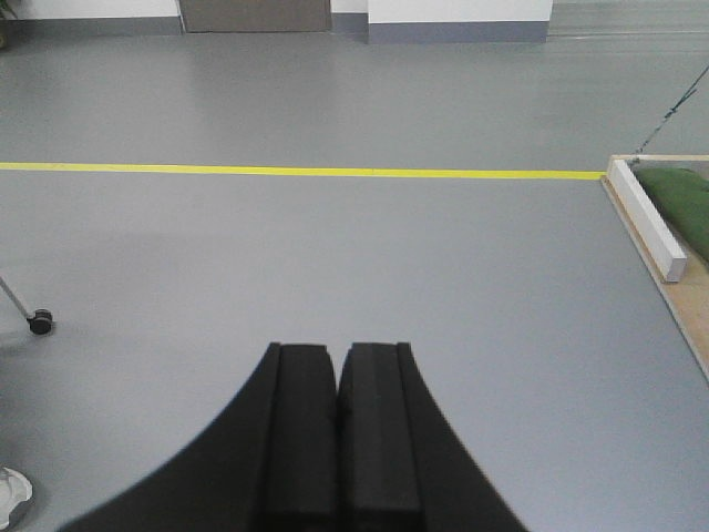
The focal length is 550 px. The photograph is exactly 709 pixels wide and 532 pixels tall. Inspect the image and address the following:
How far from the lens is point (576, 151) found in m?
1.971

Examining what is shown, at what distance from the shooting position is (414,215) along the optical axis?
1.701 meters

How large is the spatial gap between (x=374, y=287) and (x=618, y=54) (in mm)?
2073

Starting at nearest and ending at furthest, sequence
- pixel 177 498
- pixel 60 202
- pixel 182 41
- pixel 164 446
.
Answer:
pixel 177 498 → pixel 164 446 → pixel 60 202 → pixel 182 41

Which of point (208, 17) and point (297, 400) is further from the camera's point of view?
point (208, 17)

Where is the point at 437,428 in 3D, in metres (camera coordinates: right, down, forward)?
(0.018, 0.036, 0.103)

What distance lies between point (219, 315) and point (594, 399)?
2.878 feet

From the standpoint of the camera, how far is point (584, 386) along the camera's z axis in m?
1.156

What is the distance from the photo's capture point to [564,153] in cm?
196.0

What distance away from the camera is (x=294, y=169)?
1997mm

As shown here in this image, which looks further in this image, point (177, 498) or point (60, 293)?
point (60, 293)

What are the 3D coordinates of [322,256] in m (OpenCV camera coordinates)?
(-0.055, 0.051, 1.562)

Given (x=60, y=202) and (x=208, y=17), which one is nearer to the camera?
(x=60, y=202)

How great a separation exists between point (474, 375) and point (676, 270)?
23.16 inches

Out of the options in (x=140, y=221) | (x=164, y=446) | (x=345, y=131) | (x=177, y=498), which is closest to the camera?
(x=177, y=498)

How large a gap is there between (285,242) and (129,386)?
59.7cm

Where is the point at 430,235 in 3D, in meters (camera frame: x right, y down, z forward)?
(0.260, -0.010, 1.614)

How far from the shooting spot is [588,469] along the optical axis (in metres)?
1.009

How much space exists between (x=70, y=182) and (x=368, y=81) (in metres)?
1.406

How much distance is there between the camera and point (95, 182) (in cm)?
199.2

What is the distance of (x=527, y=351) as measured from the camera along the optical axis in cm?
123.9

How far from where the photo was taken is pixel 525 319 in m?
1.317

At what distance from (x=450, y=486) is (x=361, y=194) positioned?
1750mm
